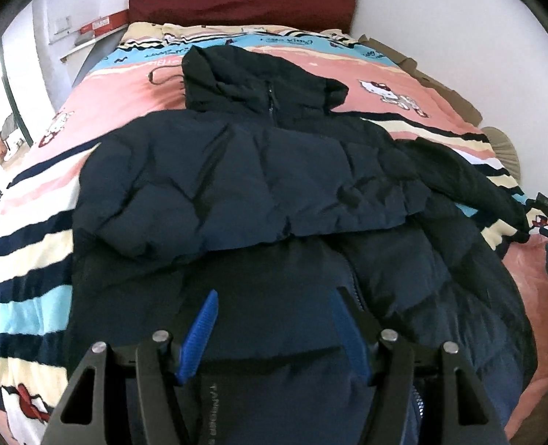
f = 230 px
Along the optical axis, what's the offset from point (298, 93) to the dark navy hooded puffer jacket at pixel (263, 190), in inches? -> Roughly -4.7 inches
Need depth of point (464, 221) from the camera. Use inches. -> Roughly 9.9 inches
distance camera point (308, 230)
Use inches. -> Roughly 8.2 inches
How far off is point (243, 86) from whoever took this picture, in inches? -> Roughly 11.5 inches
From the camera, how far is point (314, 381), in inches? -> Roughly 4.6 inches
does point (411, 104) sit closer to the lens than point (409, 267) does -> No
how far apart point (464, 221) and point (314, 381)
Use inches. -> Roughly 12.4 inches
